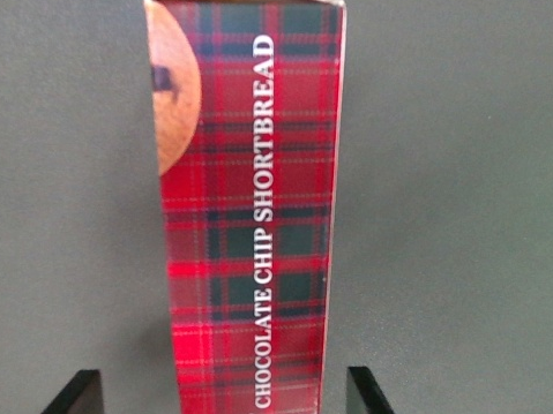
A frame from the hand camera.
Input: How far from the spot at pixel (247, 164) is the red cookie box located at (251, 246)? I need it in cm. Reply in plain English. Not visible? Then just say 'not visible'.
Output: The distance of the red cookie box located at (251, 246) from the spot at pixel (247, 164) is about 2.0 centimeters.
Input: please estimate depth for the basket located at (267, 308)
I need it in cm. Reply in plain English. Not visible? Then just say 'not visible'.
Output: not visible
